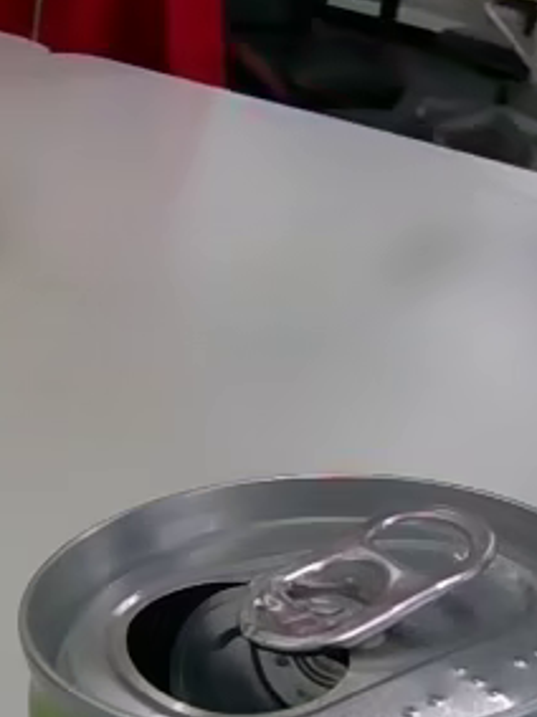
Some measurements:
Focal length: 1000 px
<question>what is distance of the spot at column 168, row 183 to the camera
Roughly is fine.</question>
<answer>Somewhere near 626 mm.</answer>
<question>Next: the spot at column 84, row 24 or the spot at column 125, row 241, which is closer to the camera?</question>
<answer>The spot at column 125, row 241 is the nearer one.</answer>
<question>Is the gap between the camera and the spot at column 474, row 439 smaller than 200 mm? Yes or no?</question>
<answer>No</answer>
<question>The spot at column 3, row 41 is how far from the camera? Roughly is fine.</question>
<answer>The spot at column 3, row 41 sits about 892 mm away.</answer>
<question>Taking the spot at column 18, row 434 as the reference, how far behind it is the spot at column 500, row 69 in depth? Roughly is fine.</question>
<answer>About 3776 mm.</answer>
